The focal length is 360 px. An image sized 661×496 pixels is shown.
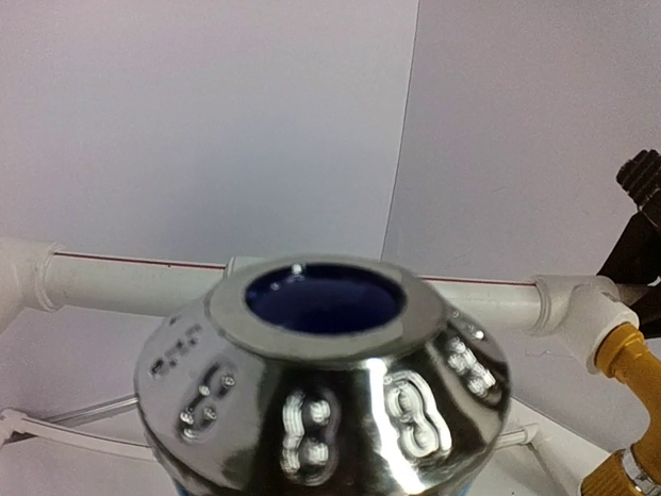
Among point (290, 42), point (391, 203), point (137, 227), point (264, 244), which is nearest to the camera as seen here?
point (137, 227)

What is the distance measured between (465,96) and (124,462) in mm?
868

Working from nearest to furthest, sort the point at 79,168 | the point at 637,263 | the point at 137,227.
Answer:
the point at 637,263 < the point at 79,168 < the point at 137,227

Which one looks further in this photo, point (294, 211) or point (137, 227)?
point (294, 211)

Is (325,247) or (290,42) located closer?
(290,42)

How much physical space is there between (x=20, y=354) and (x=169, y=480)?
0.949 ft

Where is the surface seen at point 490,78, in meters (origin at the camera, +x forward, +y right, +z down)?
(0.600, 0.309, -0.325)

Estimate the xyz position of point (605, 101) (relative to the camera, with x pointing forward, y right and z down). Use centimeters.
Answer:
(45.3, 46.2, -24.1)

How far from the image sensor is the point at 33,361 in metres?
0.403

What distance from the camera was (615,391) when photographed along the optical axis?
0.499 meters

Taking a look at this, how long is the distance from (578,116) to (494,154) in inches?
7.18

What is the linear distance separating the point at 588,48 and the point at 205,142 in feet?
2.160

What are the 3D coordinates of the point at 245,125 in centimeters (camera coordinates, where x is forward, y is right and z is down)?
(53.7, -13.3, -19.3)

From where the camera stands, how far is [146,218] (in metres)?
0.478

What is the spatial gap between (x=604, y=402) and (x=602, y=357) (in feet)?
1.987

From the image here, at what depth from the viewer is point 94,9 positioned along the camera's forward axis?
32.1cm

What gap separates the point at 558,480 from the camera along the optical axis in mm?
430

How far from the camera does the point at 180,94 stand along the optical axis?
449 millimetres

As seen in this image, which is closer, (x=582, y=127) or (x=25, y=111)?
(x=25, y=111)

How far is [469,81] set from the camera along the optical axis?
0.633 m

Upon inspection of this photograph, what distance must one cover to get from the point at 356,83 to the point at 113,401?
28.97 inches

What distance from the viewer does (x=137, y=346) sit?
1.728ft

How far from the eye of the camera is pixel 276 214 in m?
0.636
